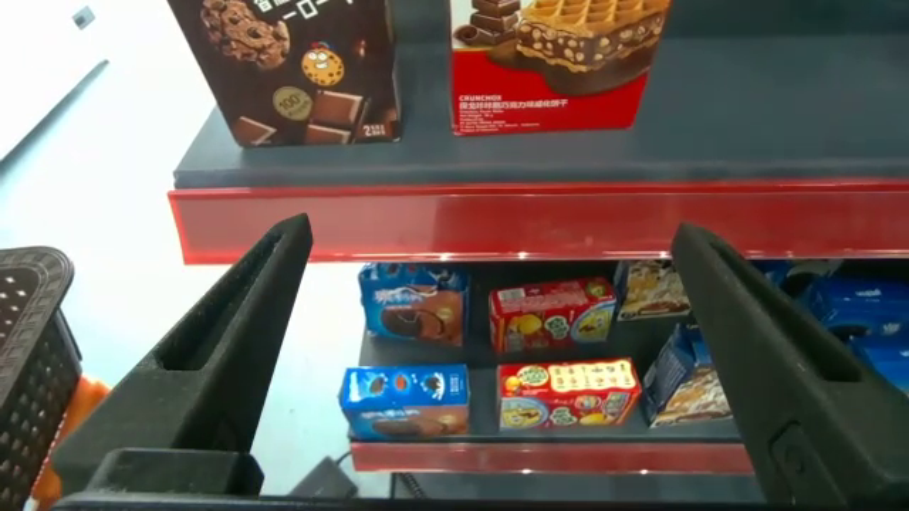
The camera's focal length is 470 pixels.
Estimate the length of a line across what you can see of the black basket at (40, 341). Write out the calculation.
True size ≈ 13.7 cm
Edge pixels: (40, 247), (40, 469)
Apparent size = 469 − 247 = 222 px
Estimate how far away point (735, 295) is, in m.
0.10
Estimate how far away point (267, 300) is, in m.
0.10
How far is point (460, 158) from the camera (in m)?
0.23
